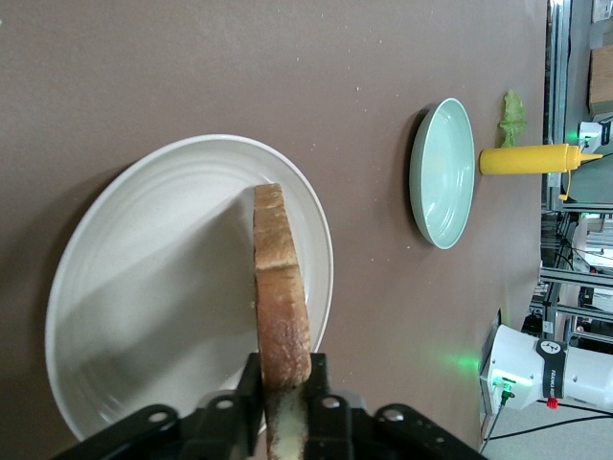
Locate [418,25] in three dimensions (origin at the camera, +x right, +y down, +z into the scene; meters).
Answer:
(0.132, -0.254, 0.449)

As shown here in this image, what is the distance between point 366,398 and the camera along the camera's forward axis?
426mm

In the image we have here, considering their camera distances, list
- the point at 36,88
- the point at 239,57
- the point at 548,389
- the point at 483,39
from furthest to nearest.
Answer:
the point at 548,389 > the point at 483,39 > the point at 239,57 > the point at 36,88

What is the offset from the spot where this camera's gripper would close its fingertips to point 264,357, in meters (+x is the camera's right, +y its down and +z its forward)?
(-0.006, -0.016, -0.025)

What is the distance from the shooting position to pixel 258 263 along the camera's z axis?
161mm

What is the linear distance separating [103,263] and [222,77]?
138 mm

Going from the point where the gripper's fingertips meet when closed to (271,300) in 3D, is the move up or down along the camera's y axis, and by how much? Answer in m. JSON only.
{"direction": "up", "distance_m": 0.036}

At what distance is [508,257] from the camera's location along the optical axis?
3.159 feet

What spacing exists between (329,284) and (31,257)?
0.200 meters

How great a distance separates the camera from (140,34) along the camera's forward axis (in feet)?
0.649

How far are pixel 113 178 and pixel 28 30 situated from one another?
0.233ft

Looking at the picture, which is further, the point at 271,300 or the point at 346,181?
the point at 346,181

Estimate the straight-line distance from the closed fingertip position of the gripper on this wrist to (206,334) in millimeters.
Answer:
84

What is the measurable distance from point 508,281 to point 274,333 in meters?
1.010

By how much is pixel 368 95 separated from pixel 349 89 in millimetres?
34

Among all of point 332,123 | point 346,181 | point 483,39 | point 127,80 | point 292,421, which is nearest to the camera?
point 292,421

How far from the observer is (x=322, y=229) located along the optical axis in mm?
299

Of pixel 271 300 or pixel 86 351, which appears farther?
pixel 86 351

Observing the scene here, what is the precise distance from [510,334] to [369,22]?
789 mm

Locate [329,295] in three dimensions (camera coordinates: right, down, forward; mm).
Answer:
(16, 51, 305)

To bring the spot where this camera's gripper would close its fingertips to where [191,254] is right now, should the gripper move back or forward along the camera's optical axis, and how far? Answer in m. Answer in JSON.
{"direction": "forward", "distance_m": 0.055}

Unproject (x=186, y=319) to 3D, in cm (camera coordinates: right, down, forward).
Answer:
(-7.3, 5.0, 21.8)

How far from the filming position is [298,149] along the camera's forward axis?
0.302 meters

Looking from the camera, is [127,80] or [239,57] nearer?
[127,80]

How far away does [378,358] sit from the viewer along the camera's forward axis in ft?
1.449

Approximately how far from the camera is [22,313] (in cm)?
16.8

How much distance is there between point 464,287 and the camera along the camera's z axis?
0.682 meters
